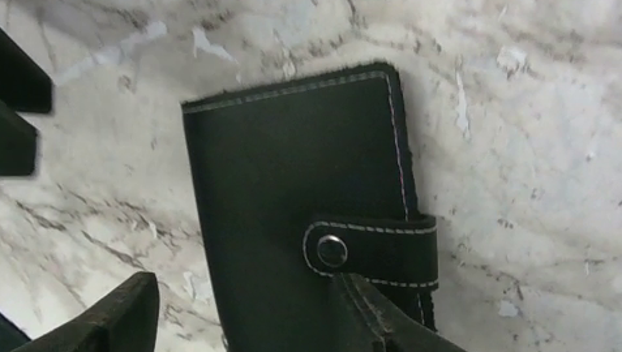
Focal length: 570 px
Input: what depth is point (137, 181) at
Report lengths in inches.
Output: Measured from the camera, point (137, 181) is 8.7 in away.
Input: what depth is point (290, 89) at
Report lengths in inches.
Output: Measured from the camera, point (290, 89) is 6.8 in away.
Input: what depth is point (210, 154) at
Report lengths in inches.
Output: Measured from the camera, point (210, 154) is 7.3 in away.
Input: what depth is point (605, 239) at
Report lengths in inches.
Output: Measured from the camera, point (605, 239) is 6.3 in away.
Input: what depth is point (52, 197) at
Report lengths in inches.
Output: Measured from the camera, point (52, 197) is 9.5 in away.
